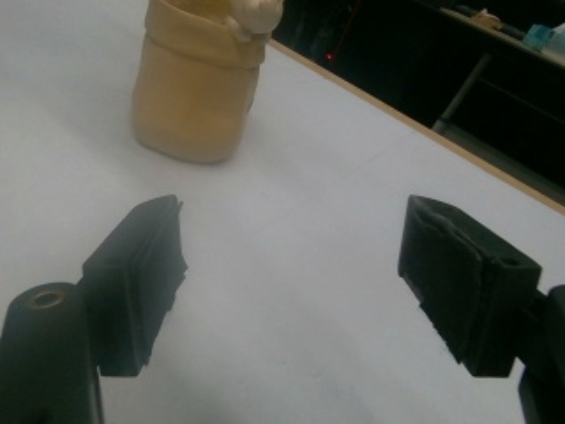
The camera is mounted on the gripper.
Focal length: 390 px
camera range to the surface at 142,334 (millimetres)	72
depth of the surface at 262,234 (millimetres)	199
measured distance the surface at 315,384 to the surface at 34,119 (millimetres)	199
